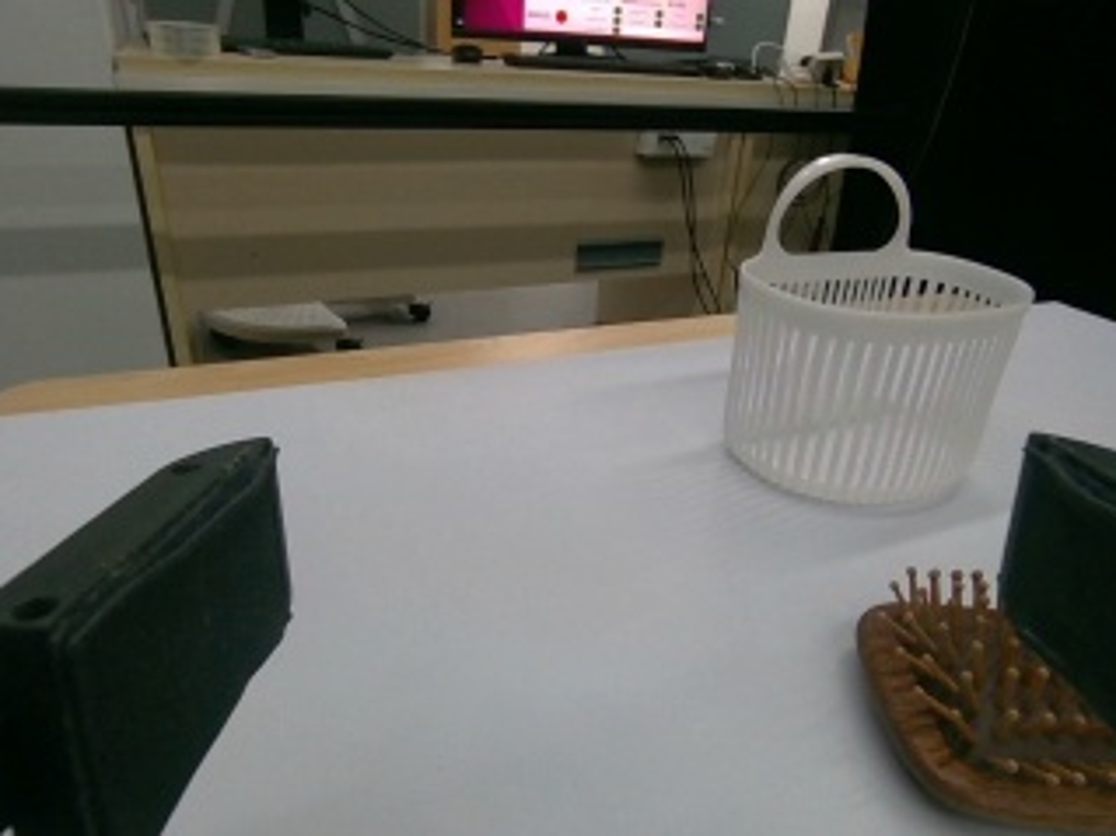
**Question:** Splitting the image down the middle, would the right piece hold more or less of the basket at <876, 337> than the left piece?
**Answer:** More.

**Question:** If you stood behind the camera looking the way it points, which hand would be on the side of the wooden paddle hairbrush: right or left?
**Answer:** Right.

